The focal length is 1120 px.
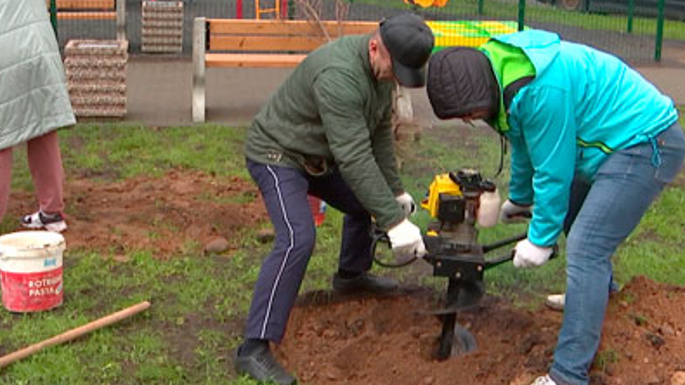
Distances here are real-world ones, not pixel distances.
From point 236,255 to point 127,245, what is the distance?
0.63 meters

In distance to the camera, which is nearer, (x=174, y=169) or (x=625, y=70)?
(x=625, y=70)

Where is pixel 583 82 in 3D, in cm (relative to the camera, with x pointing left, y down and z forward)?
(-85, -39, 396)

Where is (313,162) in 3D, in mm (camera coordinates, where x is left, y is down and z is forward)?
(122, -125, 4600)

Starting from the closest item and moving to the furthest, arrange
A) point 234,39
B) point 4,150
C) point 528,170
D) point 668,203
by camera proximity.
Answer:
point 528,170
point 4,150
point 668,203
point 234,39

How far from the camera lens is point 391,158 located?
16.1 ft

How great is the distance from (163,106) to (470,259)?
255 inches

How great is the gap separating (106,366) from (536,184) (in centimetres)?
190

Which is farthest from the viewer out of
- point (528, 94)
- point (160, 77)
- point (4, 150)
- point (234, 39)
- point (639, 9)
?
point (639, 9)

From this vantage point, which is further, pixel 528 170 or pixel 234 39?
pixel 234 39

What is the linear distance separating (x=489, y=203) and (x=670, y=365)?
0.93m

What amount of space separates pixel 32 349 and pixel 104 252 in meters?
1.50

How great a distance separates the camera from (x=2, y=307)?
203 inches

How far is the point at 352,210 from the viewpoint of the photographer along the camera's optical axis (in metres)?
5.02

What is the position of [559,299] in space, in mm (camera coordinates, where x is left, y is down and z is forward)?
(-1015, 500, 5252)

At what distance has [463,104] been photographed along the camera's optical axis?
3885mm

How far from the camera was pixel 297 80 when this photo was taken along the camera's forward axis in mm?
4442

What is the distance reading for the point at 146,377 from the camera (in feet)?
14.8

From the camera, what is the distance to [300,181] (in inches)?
179

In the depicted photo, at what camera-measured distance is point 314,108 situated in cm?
440

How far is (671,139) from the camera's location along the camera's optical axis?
13.5ft

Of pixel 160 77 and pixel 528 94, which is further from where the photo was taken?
pixel 160 77

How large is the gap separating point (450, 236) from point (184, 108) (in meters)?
6.23
